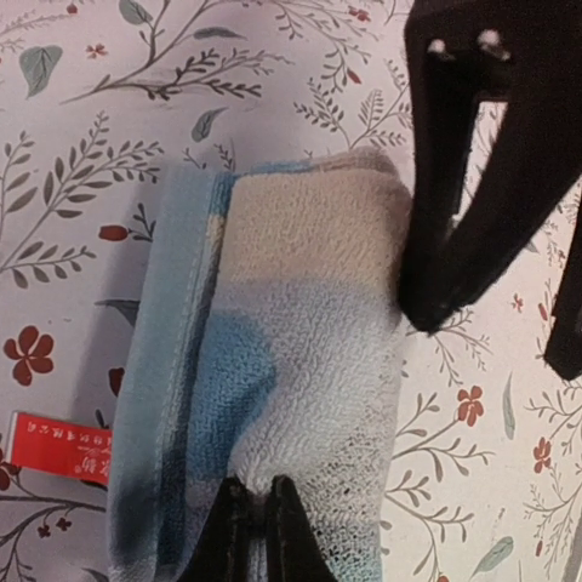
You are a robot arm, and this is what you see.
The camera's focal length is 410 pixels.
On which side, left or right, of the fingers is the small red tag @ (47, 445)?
left
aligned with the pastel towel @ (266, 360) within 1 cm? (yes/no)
No
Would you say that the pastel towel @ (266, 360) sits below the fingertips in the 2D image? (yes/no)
No
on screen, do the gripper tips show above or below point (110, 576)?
Above
